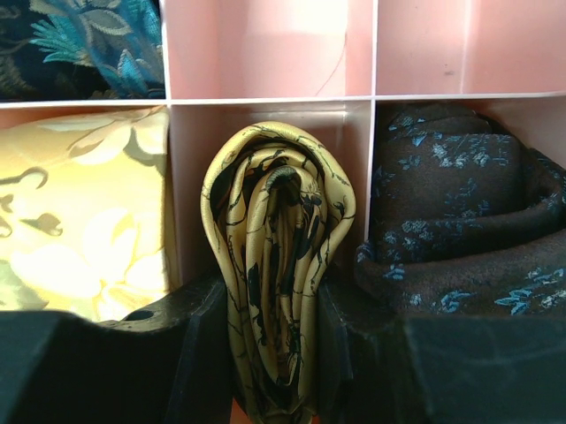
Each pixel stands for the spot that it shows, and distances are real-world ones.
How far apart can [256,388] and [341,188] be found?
0.06 meters

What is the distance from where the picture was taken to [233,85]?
0.16 metres

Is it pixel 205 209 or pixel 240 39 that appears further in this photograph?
pixel 240 39

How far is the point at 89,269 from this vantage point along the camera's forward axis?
88 mm

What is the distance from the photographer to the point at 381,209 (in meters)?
0.10

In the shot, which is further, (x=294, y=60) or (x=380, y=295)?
(x=294, y=60)

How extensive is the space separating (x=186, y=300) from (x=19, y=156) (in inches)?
2.16

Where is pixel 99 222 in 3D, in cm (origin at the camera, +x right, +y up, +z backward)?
(-4.6, -0.3, -8.4)

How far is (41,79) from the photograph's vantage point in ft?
0.36

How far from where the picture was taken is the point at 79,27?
0.341ft

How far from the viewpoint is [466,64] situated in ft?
0.50

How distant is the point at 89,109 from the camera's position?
10.2 centimetres

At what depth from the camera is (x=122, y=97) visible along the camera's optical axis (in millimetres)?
120

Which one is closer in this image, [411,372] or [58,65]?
[411,372]

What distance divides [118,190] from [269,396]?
71 mm

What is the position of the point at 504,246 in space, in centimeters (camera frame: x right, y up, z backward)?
(5.3, -0.9, -8.5)

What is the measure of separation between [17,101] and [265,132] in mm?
79

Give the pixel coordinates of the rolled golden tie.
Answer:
(278, 204)
